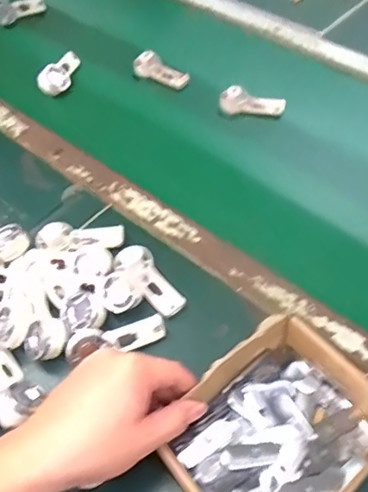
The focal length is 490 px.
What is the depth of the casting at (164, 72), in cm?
77.0
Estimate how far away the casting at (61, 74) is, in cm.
75.2
